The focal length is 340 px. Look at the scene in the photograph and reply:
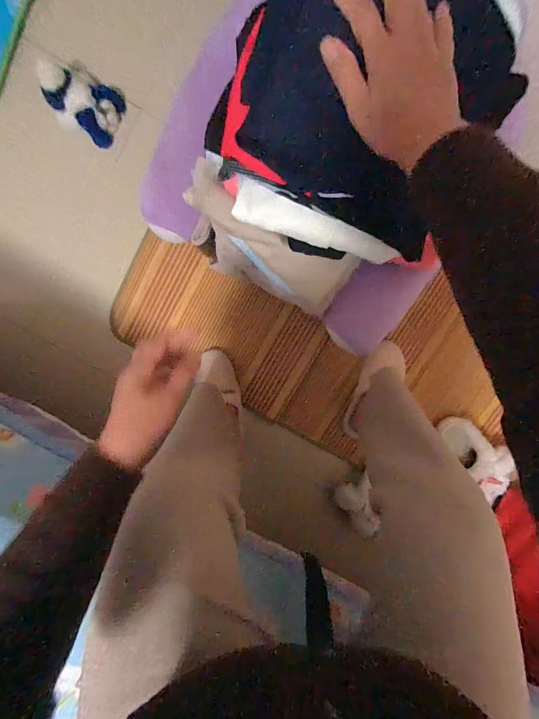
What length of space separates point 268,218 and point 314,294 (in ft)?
0.690

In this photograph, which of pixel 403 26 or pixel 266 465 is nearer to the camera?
pixel 403 26

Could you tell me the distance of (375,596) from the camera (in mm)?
811

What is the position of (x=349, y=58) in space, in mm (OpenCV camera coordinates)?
(65, -243, 276)

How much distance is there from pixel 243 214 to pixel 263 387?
1.622 feet

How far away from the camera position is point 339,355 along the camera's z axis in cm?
86.6

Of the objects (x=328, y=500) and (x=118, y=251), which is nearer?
(x=328, y=500)

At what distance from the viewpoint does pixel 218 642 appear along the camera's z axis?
0.341m

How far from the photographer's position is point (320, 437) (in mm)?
909

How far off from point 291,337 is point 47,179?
815mm

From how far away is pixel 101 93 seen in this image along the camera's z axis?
2.378ft

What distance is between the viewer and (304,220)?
0.471 m

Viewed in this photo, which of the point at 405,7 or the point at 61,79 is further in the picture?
the point at 61,79

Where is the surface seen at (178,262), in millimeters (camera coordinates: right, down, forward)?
(-224, -241, 844)

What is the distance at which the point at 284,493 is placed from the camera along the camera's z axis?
0.909m

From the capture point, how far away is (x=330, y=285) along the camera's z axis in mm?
645

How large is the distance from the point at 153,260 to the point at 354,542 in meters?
0.870

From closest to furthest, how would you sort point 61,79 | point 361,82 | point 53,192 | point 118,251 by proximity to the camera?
point 361,82, point 61,79, point 53,192, point 118,251

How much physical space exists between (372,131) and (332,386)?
26.09 inches

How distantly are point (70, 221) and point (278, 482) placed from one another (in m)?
0.993

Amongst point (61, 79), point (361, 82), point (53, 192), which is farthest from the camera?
point (53, 192)

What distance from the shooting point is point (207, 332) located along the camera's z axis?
879 millimetres

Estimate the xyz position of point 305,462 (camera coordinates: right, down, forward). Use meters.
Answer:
(0.097, 0.276, 0.919)
